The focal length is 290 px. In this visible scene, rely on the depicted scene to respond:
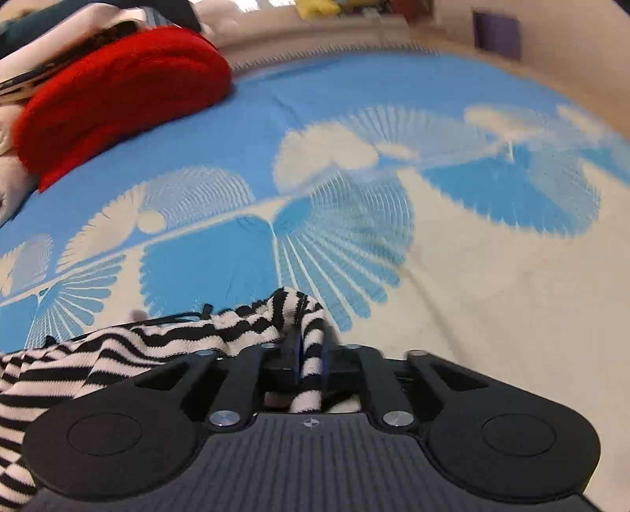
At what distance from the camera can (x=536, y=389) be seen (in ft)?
0.437

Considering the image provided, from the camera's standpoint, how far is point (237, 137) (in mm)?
430

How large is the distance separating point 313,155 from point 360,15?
108.5cm

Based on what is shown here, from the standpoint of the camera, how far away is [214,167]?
14.70 inches

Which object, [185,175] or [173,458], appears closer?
[173,458]

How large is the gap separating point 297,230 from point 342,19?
3.682 ft

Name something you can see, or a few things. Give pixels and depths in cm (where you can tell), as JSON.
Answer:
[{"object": "striped garment", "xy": [176, 334]}, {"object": "purple box", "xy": [497, 28]}, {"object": "red blanket", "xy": [118, 95], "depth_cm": 46.2}]

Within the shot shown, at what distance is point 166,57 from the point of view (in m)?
0.457

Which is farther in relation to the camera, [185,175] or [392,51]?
[392,51]

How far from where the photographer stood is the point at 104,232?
0.321 m

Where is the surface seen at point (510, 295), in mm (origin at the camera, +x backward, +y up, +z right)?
(-181, -23, 146)

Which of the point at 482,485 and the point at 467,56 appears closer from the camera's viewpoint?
the point at 482,485

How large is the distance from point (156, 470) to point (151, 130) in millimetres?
731

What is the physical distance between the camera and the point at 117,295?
9.53 inches

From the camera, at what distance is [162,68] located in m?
0.460

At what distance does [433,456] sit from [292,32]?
4.061 feet

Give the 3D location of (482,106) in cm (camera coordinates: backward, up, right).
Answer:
(-43.2, 29.8, 32.2)

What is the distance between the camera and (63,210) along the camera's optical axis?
0.395 metres
